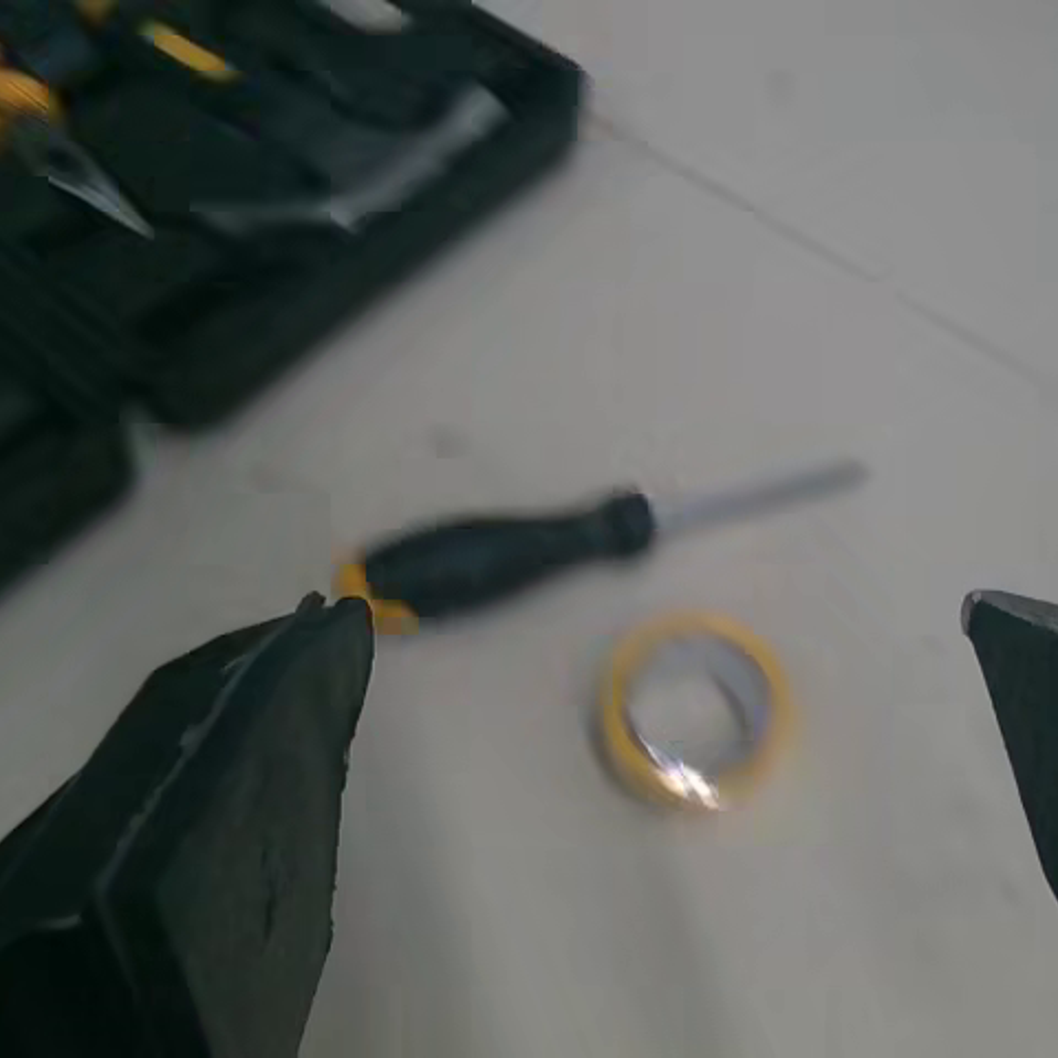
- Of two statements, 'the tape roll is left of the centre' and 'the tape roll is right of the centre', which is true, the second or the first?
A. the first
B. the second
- B. the second
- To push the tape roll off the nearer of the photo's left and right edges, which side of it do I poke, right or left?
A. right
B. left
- B. left
